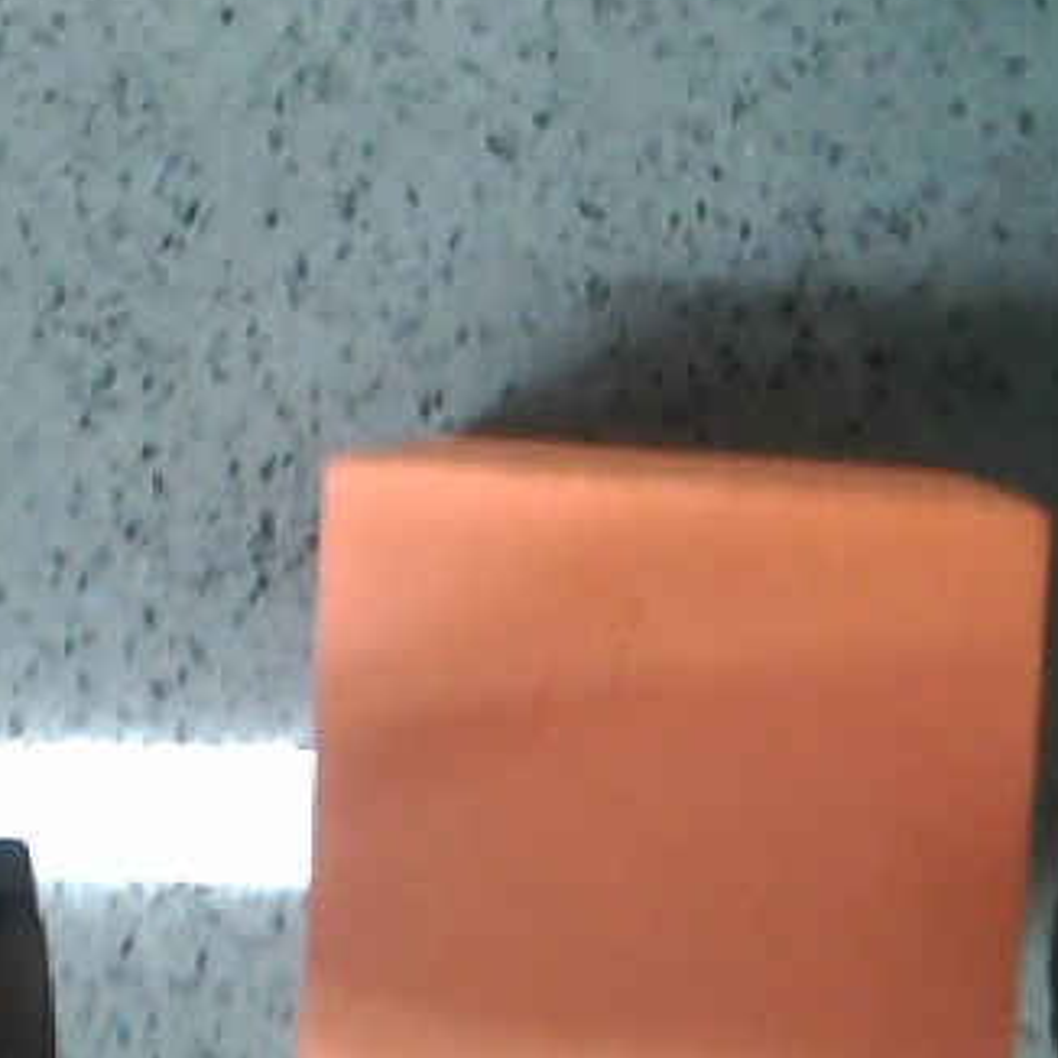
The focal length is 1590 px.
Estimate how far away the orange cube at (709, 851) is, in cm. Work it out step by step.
Physical span ~ 5.9 cm
Edge pixels: (315, 824), (1024, 873)
Apparent span = sqrt((1024 - 315)**2 + (873 - 824)**2) = 711 px
Depth = focal length * physical span / apparent span = 1590 * 5.9 / 711 = 13.2 cm
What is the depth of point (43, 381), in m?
0.20
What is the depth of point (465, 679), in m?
0.13
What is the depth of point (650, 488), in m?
0.13
